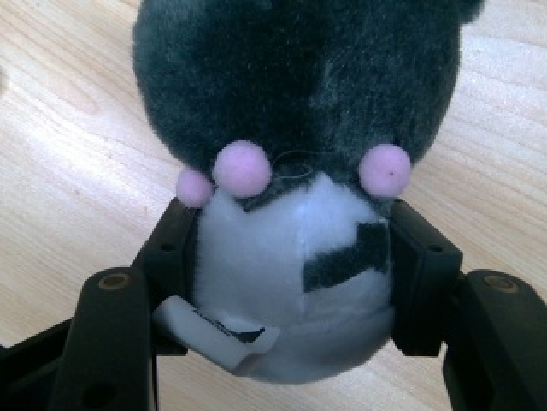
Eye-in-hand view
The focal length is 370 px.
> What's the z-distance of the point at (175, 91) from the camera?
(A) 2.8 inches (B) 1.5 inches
A
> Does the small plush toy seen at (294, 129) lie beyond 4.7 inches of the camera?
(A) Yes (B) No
B
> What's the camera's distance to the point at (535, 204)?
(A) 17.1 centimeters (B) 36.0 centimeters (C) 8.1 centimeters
A
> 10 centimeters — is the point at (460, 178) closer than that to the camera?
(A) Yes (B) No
B
